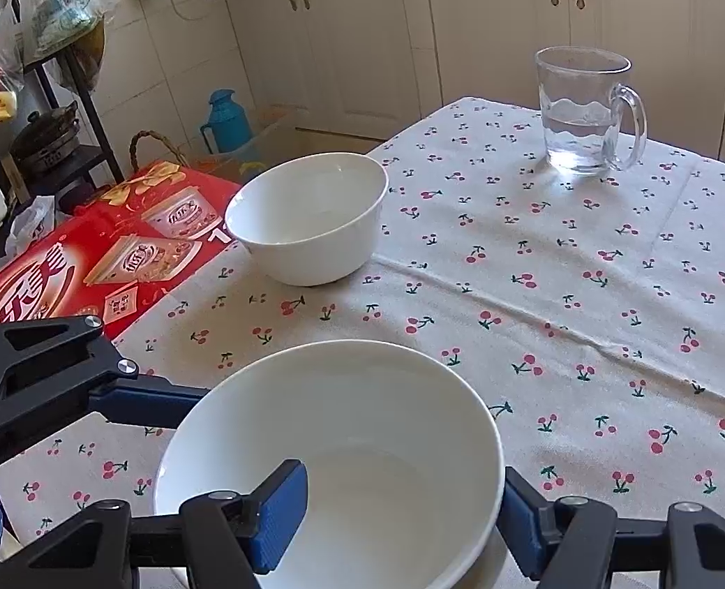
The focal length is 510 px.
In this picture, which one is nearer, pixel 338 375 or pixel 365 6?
pixel 338 375

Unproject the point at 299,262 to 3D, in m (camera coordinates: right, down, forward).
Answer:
(-0.038, -0.020, 0.315)

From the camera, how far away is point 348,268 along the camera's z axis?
335 millimetres

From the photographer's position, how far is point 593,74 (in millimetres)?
345

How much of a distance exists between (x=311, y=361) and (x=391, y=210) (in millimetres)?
255

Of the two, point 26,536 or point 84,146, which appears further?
point 84,146

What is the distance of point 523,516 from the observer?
0.341ft

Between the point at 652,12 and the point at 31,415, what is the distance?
3.863ft

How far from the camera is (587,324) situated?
0.283 m

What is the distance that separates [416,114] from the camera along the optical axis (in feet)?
4.835

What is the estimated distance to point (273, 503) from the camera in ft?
0.347

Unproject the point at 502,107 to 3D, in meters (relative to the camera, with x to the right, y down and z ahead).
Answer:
(0.152, -0.213, 0.544)

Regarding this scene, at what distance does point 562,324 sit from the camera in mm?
283

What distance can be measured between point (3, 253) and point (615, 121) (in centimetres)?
122.6

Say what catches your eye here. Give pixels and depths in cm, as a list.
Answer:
- red box (88,259): 52.0 cm
- top bowl (340,469): 16.8 cm

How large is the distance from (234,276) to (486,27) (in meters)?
1.075

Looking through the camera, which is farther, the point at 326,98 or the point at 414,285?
the point at 326,98

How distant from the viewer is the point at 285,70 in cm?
170.8
